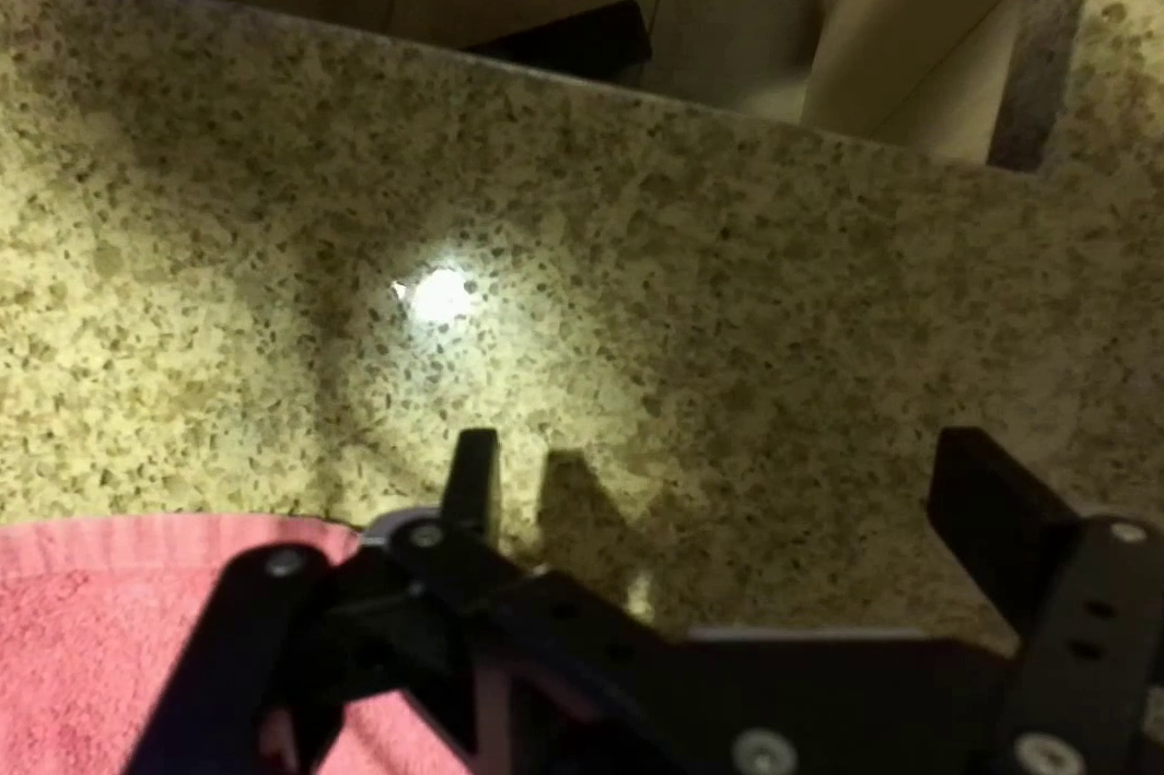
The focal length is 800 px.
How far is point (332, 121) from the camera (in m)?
0.202
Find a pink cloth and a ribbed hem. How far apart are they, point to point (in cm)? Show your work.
Pink cloth: at (28, 618), depth ≈ 19.6 cm
Ribbed hem: at (175, 541), depth ≈ 18.9 cm
Offset across the image ≈ 4.4 cm
Depth offset = 19.6 - 18.9 = 0.7 cm
Total distance = √(offset across the image² + depth offset²) = √(4.4² + 0.7²) = 4.5 cm
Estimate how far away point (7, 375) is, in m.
0.207
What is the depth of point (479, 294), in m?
0.199
